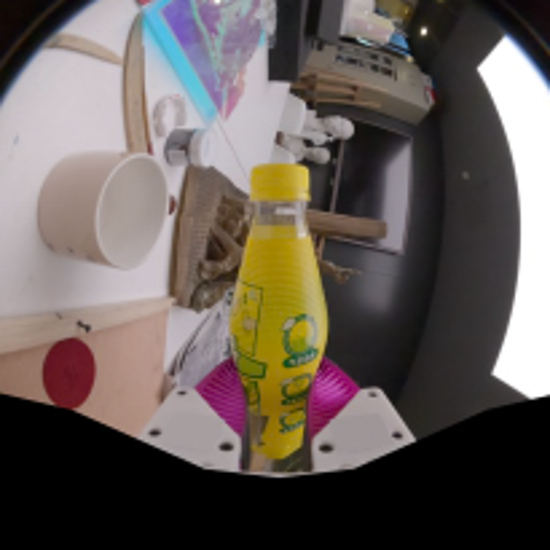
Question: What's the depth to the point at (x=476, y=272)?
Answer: It's 1651 mm away.

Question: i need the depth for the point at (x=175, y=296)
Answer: Roughly 384 mm.

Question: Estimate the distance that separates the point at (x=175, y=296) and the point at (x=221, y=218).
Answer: That's roughly 184 mm.

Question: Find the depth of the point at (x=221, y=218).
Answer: It's about 465 mm away.

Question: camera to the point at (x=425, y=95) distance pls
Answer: Its depth is about 1815 mm.

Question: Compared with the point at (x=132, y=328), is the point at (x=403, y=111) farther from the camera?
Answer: yes

